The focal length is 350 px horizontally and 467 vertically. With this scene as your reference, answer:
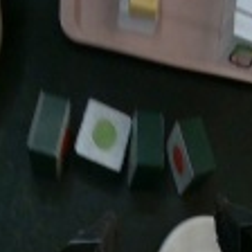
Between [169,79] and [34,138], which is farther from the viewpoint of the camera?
[169,79]

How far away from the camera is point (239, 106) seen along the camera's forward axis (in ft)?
1.108

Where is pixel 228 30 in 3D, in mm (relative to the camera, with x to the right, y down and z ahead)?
(98, -69, 336)

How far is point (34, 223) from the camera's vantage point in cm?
27.4

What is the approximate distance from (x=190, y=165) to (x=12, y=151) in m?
0.141

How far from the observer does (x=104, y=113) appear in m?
0.290

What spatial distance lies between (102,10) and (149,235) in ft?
0.536

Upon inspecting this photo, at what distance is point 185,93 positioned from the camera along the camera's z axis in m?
0.333

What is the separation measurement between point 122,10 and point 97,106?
3.14 inches

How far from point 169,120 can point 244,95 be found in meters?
0.082

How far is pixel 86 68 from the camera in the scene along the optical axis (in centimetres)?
32.3

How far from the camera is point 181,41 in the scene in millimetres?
347

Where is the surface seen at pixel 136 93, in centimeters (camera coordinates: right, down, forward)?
(1.0, -2.2, 32.4)

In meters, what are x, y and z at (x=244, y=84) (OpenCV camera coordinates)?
(0.118, -0.031, 0.347)

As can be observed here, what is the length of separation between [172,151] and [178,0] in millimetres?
127

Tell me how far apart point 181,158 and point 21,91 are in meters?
0.140

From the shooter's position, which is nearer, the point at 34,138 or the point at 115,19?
the point at 34,138

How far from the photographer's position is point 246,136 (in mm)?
329

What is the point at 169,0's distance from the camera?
35.9 centimetres

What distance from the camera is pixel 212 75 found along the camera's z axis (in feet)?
1.111
